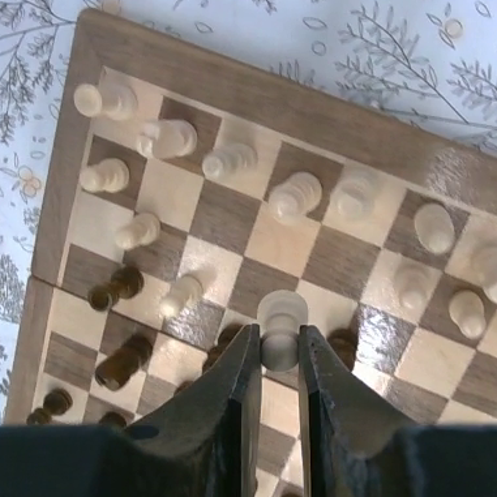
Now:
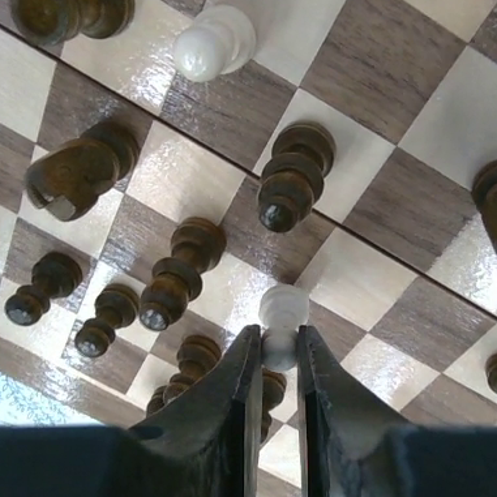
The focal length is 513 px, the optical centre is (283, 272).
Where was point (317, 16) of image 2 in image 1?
[228, 275]
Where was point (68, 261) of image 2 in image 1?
[118, 416]
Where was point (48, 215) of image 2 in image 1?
[106, 389]
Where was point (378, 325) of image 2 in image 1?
[301, 433]
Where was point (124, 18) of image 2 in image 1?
[139, 288]
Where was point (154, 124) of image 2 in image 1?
[159, 334]
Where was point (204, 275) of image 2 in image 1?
hidden
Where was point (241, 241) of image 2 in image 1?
hidden
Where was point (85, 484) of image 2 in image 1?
on the gripper
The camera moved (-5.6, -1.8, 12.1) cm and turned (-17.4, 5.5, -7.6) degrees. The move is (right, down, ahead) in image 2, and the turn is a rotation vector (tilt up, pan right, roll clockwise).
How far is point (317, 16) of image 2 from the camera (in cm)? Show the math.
Same point in image 1: (228, 275)
Lens distortion: small
With the camera's turn undone = (228, 275) rotated by (17.4, -5.5, 7.6) degrees = (184, 102)
Shift in x = 184 - 317 = -133 px
Pixels from centre = 184 - 283 = -99 px
Depth = (focal length · move right - pixels from centre · move ahead) / shift = (513 · (-5.6) - (-99) · 12.1) / (-133) = (-2872.8 - (-1197.9)) / (-133) = -1674.9 / (-133) = 12.6 cm
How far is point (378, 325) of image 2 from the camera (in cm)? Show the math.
Same point in image 1: (301, 433)
Lens distortion: small
With the camera's turn undone = (301, 433) rotated by (17.4, -5.5, 7.6) degrees = (241, 270)
Shift in x = 241 - 378 = -137 px
Pixels from centre = 241 - 283 = -42 px
Depth = (focal length · move right - pixels from centre · move ahead) / shift = (513 · (-5.6) - (-42) · 12.1) / (-137) = (-2872.8 - (-508.2)) / (-137) = -2364.6 / (-137) = 17.3 cm
